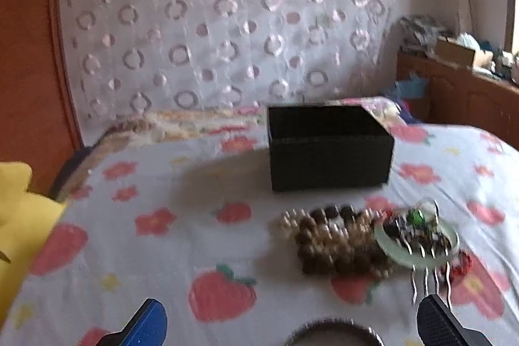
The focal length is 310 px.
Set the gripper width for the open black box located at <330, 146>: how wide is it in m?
Roughly 0.125 metres.
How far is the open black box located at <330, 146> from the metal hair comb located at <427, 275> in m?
Roughly 0.150 metres.
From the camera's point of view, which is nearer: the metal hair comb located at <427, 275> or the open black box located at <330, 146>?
The metal hair comb.
